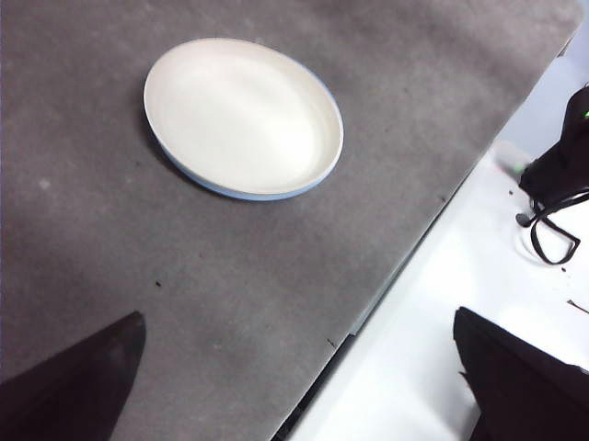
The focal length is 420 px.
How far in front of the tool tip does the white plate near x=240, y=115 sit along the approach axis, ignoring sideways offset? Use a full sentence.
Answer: In the gripper's forward direction, the gap from the tips to the white plate measures 35.9 cm.
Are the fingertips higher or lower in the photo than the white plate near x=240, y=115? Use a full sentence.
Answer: In the photo, the fingertips appear lower than the white plate near x=240, y=115.
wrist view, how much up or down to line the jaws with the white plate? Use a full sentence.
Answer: The TCP, moving up or down in the tool frame to center on the white plate, needs to go 2.0 cm up.
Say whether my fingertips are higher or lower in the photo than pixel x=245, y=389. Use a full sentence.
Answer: In the photo, the fingertips appear higher than pixel x=245, y=389.
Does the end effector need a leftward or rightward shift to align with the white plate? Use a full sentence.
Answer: In the photo, the white plate is found to the left of the gripper.
